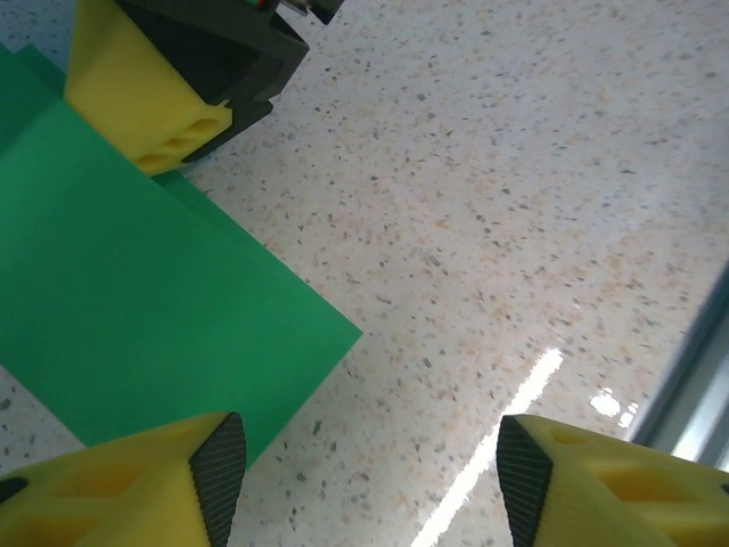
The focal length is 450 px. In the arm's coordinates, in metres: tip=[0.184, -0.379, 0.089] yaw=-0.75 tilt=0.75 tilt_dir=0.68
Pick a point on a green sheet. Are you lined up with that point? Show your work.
Green sheet: at (148, 316)
Spot straight below the gripper: (345, 418)
Offset right in the image ~ -0.065 m
Offset up in the image ~ 0.031 m
Image right, in the arm's axes = (cos(yaw), sin(yaw)) = (cos(-0.75), sin(-0.75)) = (0.732, -0.682)
Image up, in the arm's axes = (-sin(yaw), cos(yaw)) = (0.682, 0.732)
Move = offset right * image right + offset up * image up = -0.065 * (0.732, -0.682) + 0.031 * (0.682, 0.732) = (-0.026, 0.067) m
Goal = tip + move = (0.184, -0.379) + (-0.026, 0.067) = (0.158, -0.312) m
Distance to move = sqrt((-0.026)**2 + 0.067**2) = 0.072 m
Lined up (within 0.02 m)? 0.072 >= 0.02, so no
